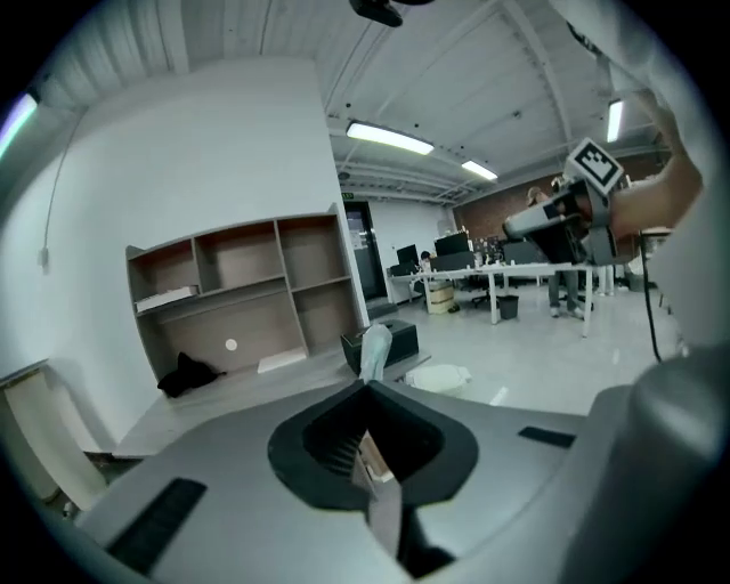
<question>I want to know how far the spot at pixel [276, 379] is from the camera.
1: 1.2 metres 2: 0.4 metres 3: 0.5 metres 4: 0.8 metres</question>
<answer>3</answer>
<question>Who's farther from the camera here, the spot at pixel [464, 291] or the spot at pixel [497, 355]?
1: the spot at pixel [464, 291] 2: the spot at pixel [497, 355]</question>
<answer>1</answer>
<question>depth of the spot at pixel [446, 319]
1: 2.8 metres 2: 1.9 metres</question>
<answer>1</answer>
